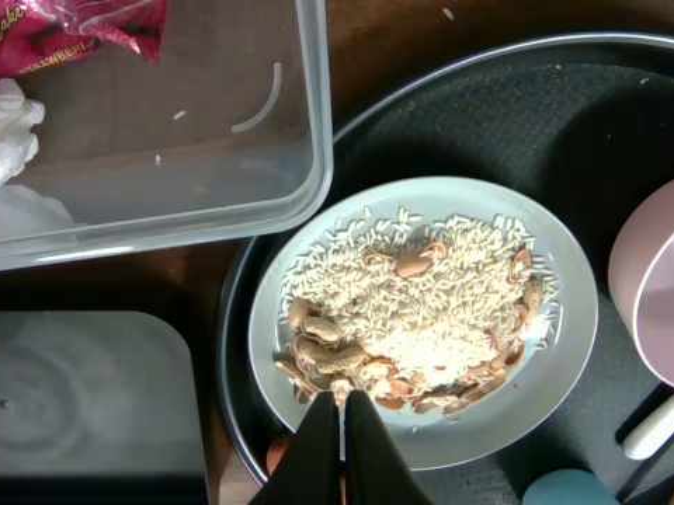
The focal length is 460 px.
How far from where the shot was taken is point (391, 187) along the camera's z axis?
0.686 feet

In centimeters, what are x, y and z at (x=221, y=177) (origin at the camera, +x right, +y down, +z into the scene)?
(-5.9, -3.8, 23.3)

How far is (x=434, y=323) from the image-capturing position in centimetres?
23.5

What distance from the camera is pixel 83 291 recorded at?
0.258 metres

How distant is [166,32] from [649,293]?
11.24 inches

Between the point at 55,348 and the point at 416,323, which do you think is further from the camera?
the point at 55,348

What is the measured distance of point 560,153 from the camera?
224mm

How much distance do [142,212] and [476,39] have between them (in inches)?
7.31

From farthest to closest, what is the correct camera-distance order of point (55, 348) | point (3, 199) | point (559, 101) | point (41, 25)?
point (55, 348), point (3, 199), point (559, 101), point (41, 25)

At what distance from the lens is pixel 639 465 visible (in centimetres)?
30.7

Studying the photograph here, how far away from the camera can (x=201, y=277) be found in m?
0.254

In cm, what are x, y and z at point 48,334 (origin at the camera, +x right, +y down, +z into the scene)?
(-16.9, 4.8, 26.8)

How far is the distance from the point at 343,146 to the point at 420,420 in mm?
181

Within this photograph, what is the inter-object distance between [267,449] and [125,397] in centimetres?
9.5

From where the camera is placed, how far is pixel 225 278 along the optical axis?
23.2 cm

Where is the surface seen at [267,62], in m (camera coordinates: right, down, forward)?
(-0.032, -0.088, 0.211)

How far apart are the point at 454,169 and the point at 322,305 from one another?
9.9 cm

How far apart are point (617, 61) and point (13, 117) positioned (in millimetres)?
275

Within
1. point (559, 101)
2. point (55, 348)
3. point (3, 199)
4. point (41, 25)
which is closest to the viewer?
point (41, 25)

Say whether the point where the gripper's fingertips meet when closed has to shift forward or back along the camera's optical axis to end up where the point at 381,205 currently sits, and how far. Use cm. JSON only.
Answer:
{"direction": "forward", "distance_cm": 13.3}

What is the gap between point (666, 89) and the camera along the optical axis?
21.0 cm

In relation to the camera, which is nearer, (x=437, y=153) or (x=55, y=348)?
(x=437, y=153)

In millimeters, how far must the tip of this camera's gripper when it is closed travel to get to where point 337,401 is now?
157

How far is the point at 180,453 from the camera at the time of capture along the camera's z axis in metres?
0.305

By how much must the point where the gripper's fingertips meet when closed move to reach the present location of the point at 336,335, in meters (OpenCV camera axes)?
(-0.001, 0.011, 0.148)

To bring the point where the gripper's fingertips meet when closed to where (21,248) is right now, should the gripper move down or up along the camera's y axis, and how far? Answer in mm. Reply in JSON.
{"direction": "up", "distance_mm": 35}

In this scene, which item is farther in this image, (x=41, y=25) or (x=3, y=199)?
(x=3, y=199)
